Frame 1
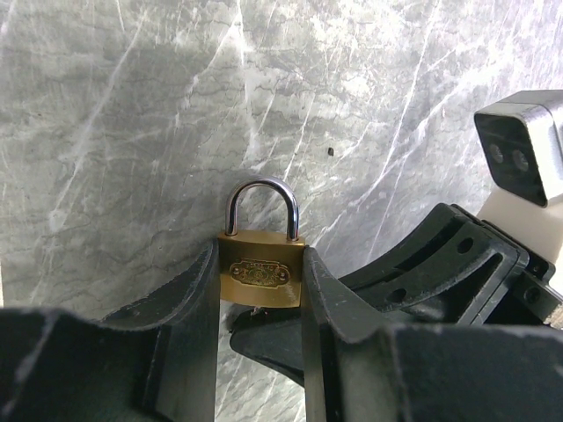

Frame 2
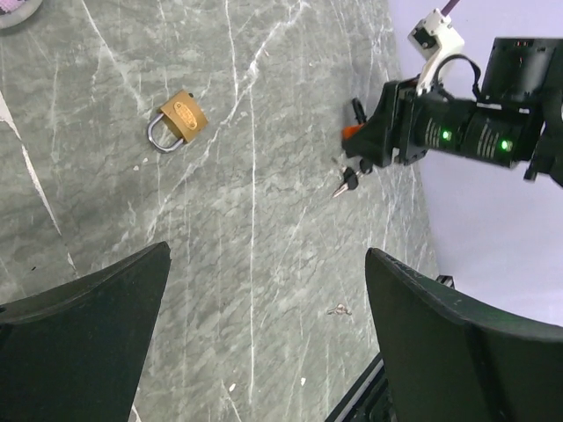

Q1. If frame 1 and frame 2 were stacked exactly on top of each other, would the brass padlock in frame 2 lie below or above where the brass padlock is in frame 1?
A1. above

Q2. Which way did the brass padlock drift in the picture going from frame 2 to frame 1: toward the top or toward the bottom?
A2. toward the bottom

